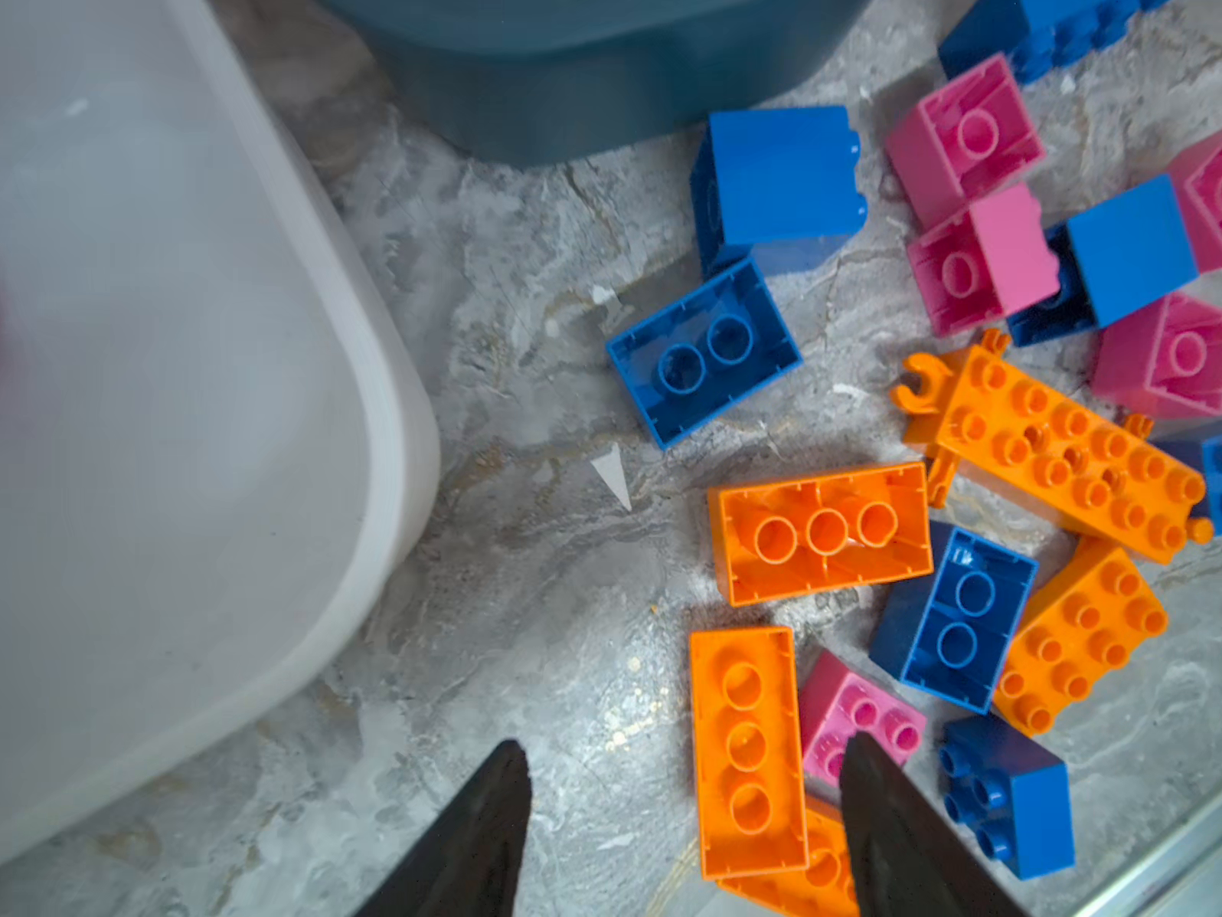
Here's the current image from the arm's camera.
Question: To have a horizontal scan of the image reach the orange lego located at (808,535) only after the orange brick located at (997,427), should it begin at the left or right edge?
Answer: right

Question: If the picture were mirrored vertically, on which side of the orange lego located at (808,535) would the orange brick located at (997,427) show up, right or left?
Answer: right

